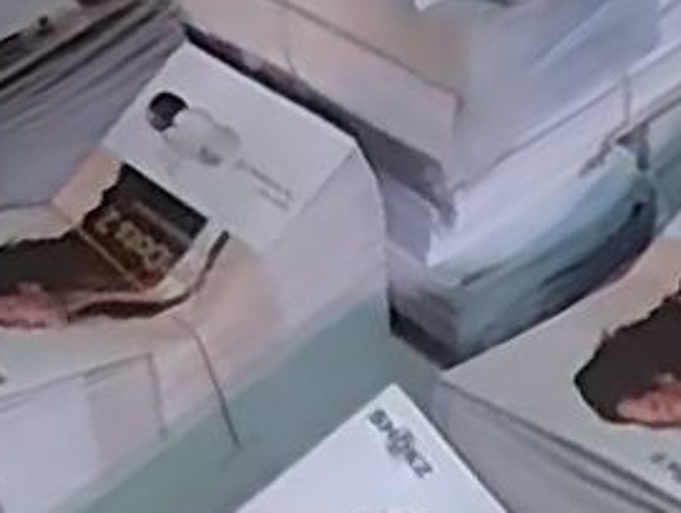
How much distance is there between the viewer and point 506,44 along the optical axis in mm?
481

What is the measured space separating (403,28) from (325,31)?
4.9cm

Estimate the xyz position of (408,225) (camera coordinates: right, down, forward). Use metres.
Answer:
(0.025, -0.012, 0.545)

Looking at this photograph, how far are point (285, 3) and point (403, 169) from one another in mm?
74

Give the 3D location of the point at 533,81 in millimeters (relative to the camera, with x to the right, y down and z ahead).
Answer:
(66, -60, 502)

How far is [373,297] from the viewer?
566 mm

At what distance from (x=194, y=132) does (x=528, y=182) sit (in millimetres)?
126

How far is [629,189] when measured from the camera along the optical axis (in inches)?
23.37

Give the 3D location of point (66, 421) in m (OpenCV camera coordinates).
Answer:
(-0.089, 0.054, 0.476)

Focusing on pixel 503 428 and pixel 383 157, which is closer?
pixel 503 428

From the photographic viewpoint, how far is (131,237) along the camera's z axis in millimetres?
544

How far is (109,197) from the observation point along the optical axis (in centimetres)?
55.4

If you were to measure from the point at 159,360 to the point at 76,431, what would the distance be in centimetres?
3.6

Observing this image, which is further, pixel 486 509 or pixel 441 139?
pixel 441 139

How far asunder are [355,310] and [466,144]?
9.6 centimetres

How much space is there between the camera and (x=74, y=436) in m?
0.48

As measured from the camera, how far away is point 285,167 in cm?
52.0

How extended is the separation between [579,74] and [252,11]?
0.13 metres

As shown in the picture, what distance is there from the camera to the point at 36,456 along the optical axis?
475mm

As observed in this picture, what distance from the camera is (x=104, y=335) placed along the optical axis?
486 millimetres
